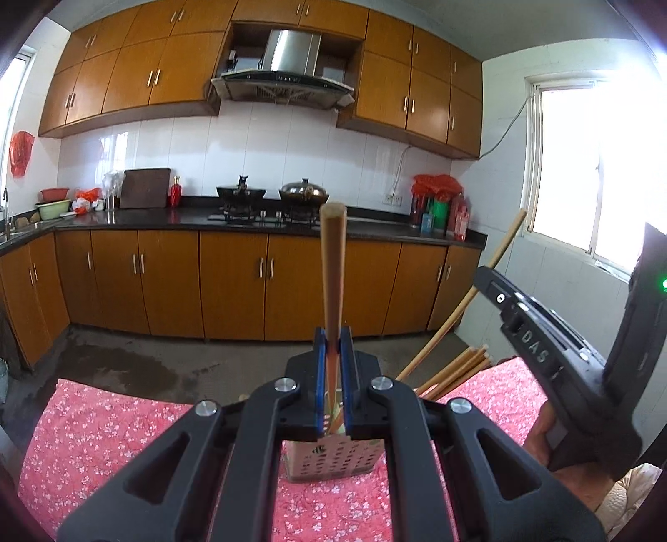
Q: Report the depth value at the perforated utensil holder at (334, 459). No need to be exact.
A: 251 mm
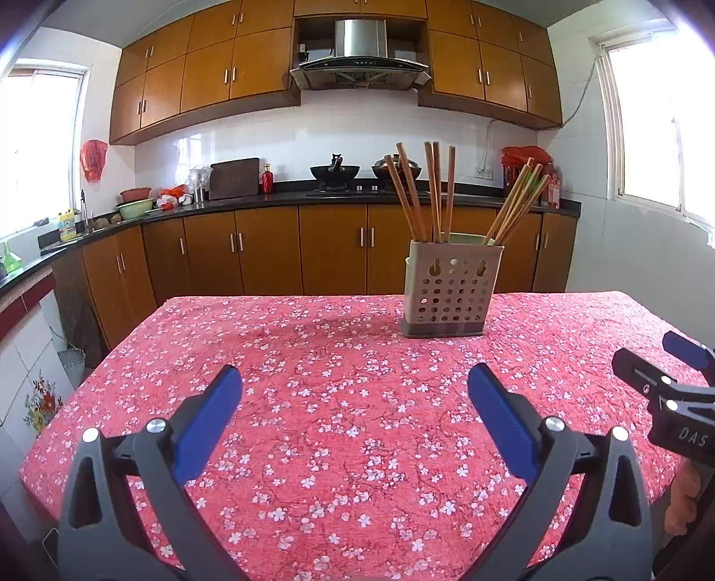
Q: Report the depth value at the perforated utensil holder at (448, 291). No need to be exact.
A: 364 mm
